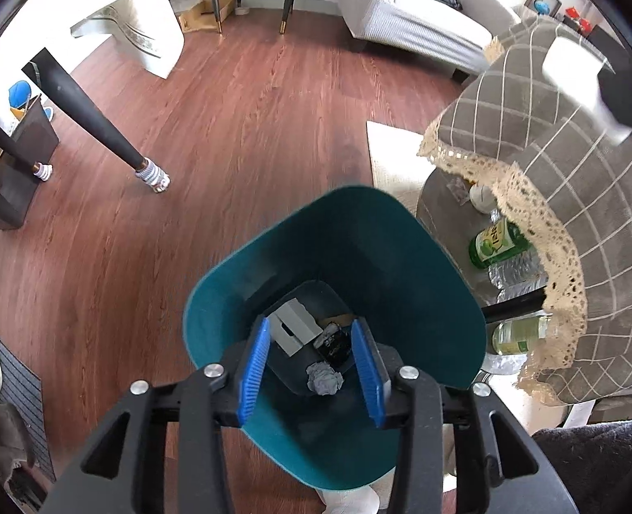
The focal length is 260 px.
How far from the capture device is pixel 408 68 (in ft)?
2.722

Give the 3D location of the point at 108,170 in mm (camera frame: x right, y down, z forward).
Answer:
(-549, -232, 480)

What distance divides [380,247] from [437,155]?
0.153m

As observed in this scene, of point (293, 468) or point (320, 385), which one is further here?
point (320, 385)

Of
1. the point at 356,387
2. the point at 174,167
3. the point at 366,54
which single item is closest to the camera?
the point at 356,387

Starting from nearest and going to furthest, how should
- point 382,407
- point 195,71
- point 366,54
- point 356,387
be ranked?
point 382,407 → point 356,387 → point 195,71 → point 366,54

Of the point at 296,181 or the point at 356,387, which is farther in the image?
the point at 296,181

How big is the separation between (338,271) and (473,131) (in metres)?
0.285

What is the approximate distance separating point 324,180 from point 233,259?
0.421 m

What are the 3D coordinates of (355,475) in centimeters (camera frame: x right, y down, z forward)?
(3.6, 18.5, 15.4)

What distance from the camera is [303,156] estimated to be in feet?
1.876

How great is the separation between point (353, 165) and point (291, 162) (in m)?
0.148

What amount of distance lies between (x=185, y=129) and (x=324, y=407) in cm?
70.8

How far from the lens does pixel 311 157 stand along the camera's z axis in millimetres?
574

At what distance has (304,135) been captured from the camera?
594 millimetres

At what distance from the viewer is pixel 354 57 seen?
785 mm

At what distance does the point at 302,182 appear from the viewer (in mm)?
549

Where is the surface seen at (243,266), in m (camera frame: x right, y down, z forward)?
(-0.062, 0.008, 0.214)

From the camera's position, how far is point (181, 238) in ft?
1.530

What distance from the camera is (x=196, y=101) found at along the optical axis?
0.589 metres

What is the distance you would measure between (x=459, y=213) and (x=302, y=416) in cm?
44.0

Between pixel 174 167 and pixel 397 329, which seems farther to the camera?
pixel 174 167

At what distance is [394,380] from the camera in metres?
0.074
